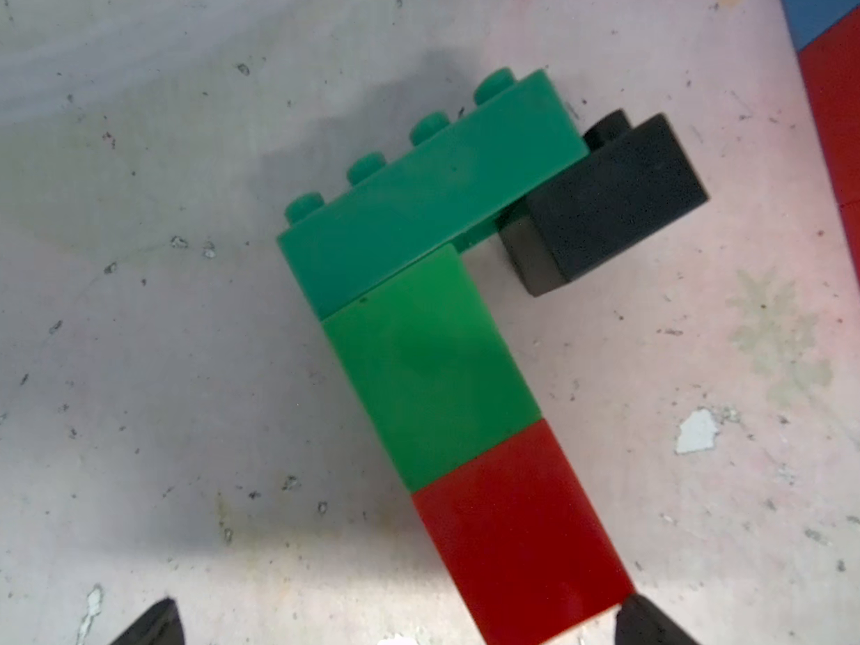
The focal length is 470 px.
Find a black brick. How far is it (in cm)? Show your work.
Position in the image: (612, 201)
Edge pixels: (572, 165), (623, 251)
Size in the image = sqrt((623 - 572)^2 + (251 - 165)^2) = 100 px
Physical size: about 1.9 cm
Distance = focal length * physical size / size in the image = 470 * 1.9 / 100 = 8.9 cm
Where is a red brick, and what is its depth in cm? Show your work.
Position in the image: (522, 534)
Edge pixels: (453, 579), (591, 505)
Size in the image = sqrt((591 - 453)^2 + (579 - 505)^2) = 157 px
Physical size: about 2.9 cm
Distance = focal length * physical size / size in the image = 470 * 2.9 / 157 = 8.7 cm
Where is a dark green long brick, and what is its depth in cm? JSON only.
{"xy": [425, 196], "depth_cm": 9.3}
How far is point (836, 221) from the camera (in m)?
0.117
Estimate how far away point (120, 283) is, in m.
0.131
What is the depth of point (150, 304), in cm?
13.1
